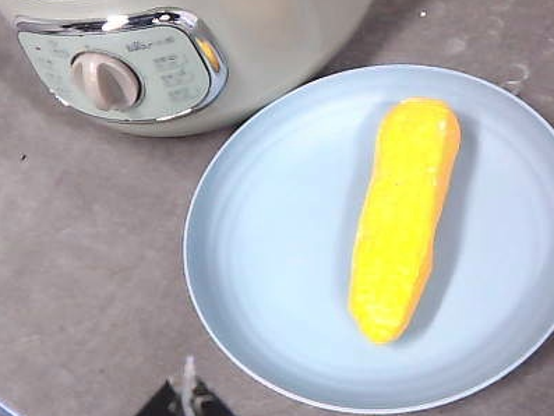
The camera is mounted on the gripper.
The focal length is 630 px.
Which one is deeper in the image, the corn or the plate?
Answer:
The plate is farther.
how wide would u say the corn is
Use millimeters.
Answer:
It's about 36 millimetres across.
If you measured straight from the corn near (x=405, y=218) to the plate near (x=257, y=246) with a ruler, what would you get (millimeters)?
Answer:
Looks like 88 millimetres.
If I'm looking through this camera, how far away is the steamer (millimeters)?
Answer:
It's about 332 millimetres away.
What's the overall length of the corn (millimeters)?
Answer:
Maybe 130 millimetres.
